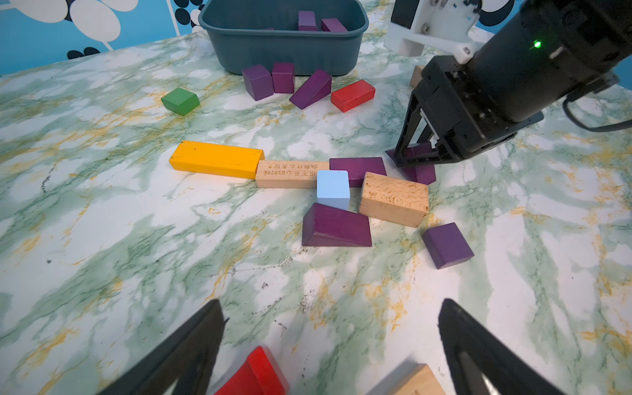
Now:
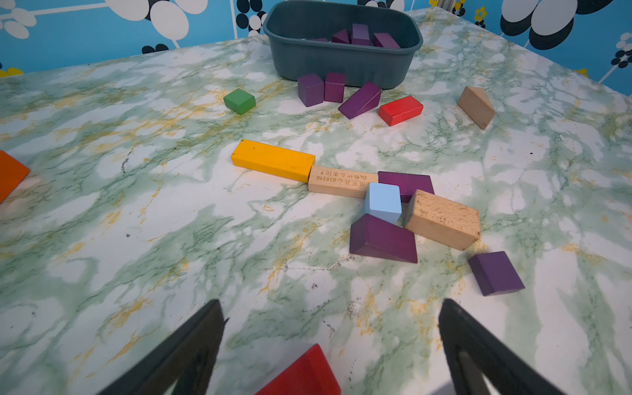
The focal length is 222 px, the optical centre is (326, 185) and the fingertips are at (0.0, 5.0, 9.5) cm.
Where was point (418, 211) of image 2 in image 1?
[367, 193]
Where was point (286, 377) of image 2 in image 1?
[230, 386]
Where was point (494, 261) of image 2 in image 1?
[445, 233]
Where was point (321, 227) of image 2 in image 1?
[272, 223]
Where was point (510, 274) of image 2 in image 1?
[461, 244]
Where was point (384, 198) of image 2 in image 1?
[332, 185]
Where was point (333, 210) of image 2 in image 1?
[285, 204]
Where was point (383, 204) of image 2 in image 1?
[331, 191]
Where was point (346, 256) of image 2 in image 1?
[298, 250]
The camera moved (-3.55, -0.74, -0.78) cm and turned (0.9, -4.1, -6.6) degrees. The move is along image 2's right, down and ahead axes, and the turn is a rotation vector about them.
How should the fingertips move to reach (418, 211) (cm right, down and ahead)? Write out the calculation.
Same point in image 1: (367, 193)
Lens distortion: small
Corrected for the turn = (367, 193) rotated by (-0.9, 4.1, 6.6) degrees = (382, 202)
Parallax in x = 382 - 418 = -36 px
Pixels from centre = 382 - 326 = 56 px
Depth = (focal length · move right - pixels from centre · move ahead) / parallax = (222 · (-3.55) - 56 · (-0.78)) / (-36) = (-788.1 - (-43.68)) / (-36) = -744.42 / (-36) = 20.7 cm
Right of the camera = (x - centre x) · depth / focal length = (418 - 326) · 20.7 / 222 = 8.6 cm
Down from the camera = (y - centre y) · depth / focal length = (211 - 185) · 20.7 / 222 = 2.4 cm
Offset = (right, down, depth) - fingertips = (8.6, 2.4, 20.7) - (0.0, 5.0, 9.5) = (8.6, -2.6, 11.2) cm
If I closed now, would that point be between the fingertips? no
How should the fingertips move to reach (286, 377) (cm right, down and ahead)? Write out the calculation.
Same point in image 1: (230, 386)
Lens distortion: small
Corrected for the turn = (230, 386) rotated by (-0.9, 4.1, 6.6) degrees = (225, 375)
Parallax in x = 225 - 286 = -61 px
Pixels from centre = 225 - 326 = -101 px
Depth = (focal length · move right - pixels from centre · move ahead) / parallax = (222 · (-3.55) - (-101) · (-0.78)) / (-61) = (-788.1 - 78.78) / (-61) = -866.88 / (-61) = 14.2 cm
Right of the camera ≈ -2.6 cm
Down from the camera ≈ 11.6 cm
Offset = (right, down, depth) - fingertips = (-2.6, 11.6, 14.2) - (0.0, 5.0, 9.5) = (-2.6, 6.6, 4.7) cm
If I closed now, would that point be between the fingertips? no
